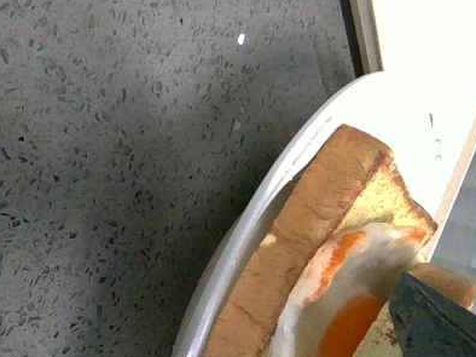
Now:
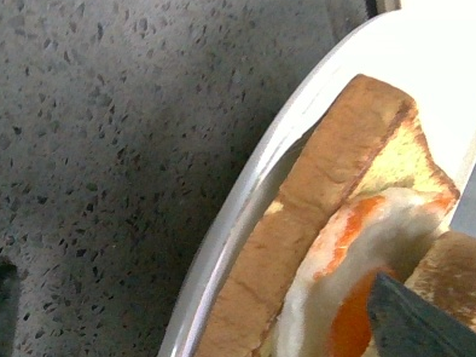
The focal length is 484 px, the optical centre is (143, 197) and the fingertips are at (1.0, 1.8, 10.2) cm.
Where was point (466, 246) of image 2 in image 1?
[434, 279]
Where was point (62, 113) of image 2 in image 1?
[91, 162]
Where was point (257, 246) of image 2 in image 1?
[254, 273]
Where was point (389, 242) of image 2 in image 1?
[371, 271]
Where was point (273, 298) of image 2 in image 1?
[267, 320]
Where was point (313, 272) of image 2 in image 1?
[302, 298]
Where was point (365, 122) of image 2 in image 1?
[347, 167]
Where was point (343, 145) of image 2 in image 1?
[329, 187]
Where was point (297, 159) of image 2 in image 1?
[289, 197]
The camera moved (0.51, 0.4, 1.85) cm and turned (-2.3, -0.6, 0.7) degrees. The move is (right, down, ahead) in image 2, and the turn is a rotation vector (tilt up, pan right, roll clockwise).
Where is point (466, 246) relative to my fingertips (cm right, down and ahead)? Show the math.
Same point in image 1: (434, 279)
Lens distortion: small
Corrected for the turn = (434, 279) rotated by (2.3, 0.6, -0.7) degrees = (440, 256)
Disparity in x = 440 - 466 = -26 px
Pixels from centre = 440 - 143 = 297 px
Depth = (focal length × move right - pixels from centre × move ahead) / disparity = (484 × 0.51 - 297 × 1.85) / (-26) = (246.84 - 549.45) / (-26) = -302.61 / (-26) = 11.6 cm
Right of the camera ≈ 7.9 cm
Down from the camera ≈ 1.2 cm
From the fingertips = (right, down, depth) - fingertips = (7.9, 1.2, 11.6) - (1.0, 1.8, 10.2) = (6.9, -0.6, 1.4) cm
Would the fingertips close on that exact spot? no
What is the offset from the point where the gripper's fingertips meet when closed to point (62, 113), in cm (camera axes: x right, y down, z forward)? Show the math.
Same point in image 1: (91, 162)
Lens distortion: small
Corrected for the turn = (91, 162) rotated by (2.3, 0.6, -0.7) degrees = (95, 143)
Disparity in x = 95 - 62 = 33 px
Pixels from centre = 95 - 143 = -48 px
Depth = (focal length × move right - pixels from centre × move ahead) / disparity = (484 × 0.51 - (-48) × 1.85) / 33 = (246.84 - (-88.8)) / 33 = 335.64 / 33 = 10.2 cm
Right of the camera = (x - centre x) × depth / focal length = (62 - 143) × 10.2 / 484 = -1.7 cm
Down from the camera = (y - centre y) × depth / focal length = (113 - 197) × 10.2 / 484 = -1.8 cm
From the fingertips = (right, down, depth) - fingertips = (-1.7, -1.8, 10.2) - (1.0, 1.8, 10.2) = (-2.7, -3.6, 0.0) cm
Would the fingertips close on that exact spot? no
